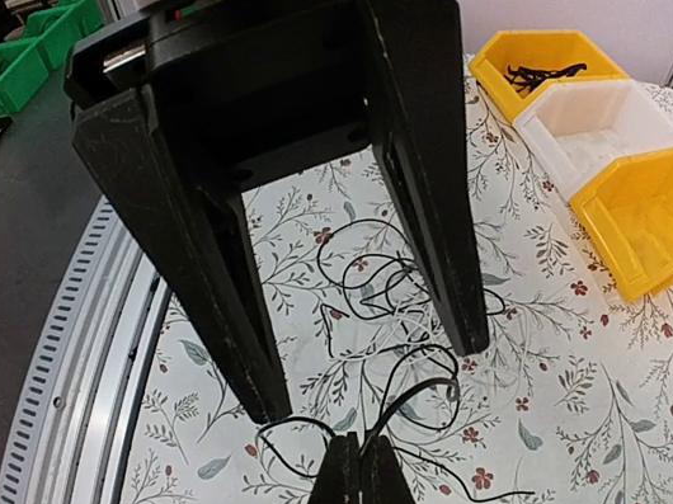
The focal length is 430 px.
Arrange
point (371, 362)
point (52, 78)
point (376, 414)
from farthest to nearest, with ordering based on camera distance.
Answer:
point (52, 78), point (371, 362), point (376, 414)

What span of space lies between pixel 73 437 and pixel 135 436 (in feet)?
0.209

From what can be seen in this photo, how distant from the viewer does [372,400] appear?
1.054 feet

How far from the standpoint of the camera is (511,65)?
1.676ft

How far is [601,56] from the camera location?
0.452 m

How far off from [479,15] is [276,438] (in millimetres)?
644

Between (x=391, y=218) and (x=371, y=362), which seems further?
(x=391, y=218)

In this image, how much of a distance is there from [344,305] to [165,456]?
0.197 meters

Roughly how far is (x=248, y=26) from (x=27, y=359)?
417 millimetres

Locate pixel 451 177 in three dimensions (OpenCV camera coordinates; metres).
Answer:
(0.023, -0.015, 0.082)

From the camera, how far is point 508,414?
30.6cm

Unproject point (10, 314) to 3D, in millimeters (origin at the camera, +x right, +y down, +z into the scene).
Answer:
(-348, 70, 370)

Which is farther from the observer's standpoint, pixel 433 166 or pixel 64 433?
pixel 64 433

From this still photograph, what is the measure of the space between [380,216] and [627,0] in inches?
22.07

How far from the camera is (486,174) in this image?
44.3 centimetres

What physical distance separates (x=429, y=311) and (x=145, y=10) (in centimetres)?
31.9

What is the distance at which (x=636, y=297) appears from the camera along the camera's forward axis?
1.034 feet

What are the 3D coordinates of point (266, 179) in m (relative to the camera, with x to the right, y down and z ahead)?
(-0.023, -0.024, 0.141)

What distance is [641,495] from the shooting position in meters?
0.251

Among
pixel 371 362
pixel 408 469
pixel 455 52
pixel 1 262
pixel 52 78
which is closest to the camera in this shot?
pixel 455 52

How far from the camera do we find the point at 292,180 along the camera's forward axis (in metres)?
0.450

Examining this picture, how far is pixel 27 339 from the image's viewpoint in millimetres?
355

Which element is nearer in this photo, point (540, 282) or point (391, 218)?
point (540, 282)
